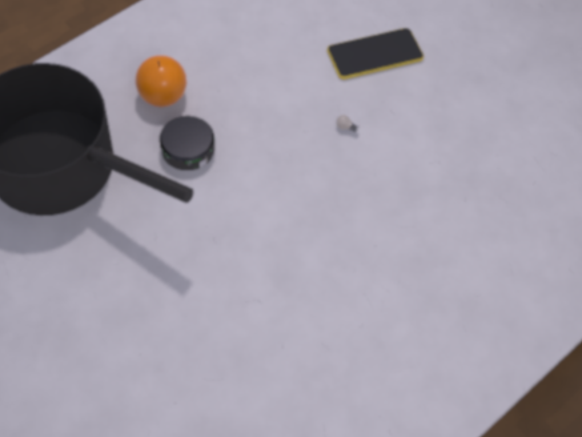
Operator: I need to know if the can at pixel (187,143) is closer than 3 m to the camera.
Robot: yes
Operator: Kindly provide the distance between the can at pixel (187,143) and the pot at pixel (48,137).
Robot: Around 0.22 m.
Operator: What's the depth of the spot at (108,141) in this frame?
Robot: About 1.22 m.
Operator: What distance is there between the phone at pixel (374,53) and the spot at (164,365)?
Robot: Close to 0.63 m.
Operator: Need depth of the pot at pixel (48,137) from the camera.
Robot: I'd estimate 1.29 m.
Operator: Quick one: depth of the phone at pixel (374,53)?
Robot: Maybe 1.40 m.
Operator: What distance separates the spot at (21,88) from the spot at (161,76)?
Robot: That's roughly 0.21 m.
